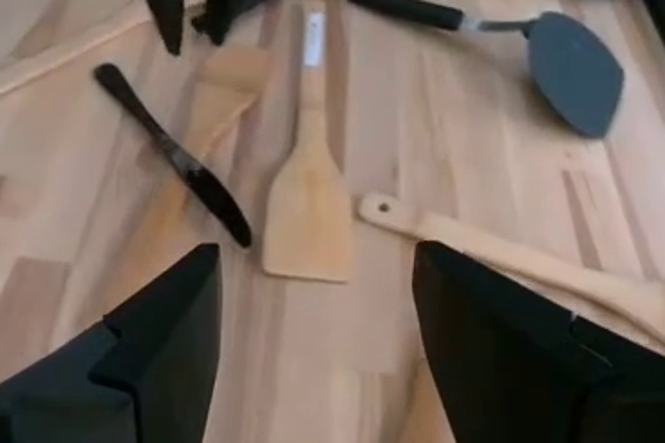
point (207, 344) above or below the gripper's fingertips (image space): below
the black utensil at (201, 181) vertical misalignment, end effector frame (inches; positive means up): -4.4
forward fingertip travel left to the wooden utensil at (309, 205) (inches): 12.0
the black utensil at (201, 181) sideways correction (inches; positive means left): 2.5
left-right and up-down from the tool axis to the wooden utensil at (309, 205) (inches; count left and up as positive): [-0.7, -5.1]
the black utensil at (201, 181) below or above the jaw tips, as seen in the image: above
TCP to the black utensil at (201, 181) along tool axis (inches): 12.3
